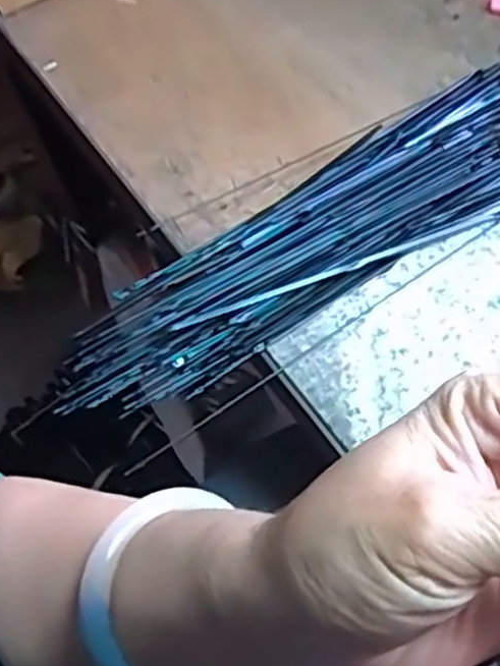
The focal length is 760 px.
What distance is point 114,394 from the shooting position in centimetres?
43.2

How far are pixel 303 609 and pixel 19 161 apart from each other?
1.262 metres

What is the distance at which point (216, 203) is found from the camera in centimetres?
52.5

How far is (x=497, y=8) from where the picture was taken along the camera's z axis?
1.988ft

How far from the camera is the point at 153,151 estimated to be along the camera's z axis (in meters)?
0.573

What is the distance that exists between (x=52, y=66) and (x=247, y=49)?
5.69 inches

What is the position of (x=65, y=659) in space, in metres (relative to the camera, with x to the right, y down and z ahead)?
(-0.063, 0.116, 0.270)

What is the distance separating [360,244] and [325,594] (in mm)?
322

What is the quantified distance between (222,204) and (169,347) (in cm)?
13.0

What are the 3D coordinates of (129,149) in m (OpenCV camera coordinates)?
(-0.079, -0.126, 0.580)

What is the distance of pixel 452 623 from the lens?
0.184m

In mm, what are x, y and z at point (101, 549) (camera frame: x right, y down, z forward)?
(-47, 71, 252)

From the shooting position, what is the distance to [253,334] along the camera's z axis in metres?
0.444

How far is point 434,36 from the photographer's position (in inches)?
23.71

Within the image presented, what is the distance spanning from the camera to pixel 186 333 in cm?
44.3

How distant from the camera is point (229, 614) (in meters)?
0.205
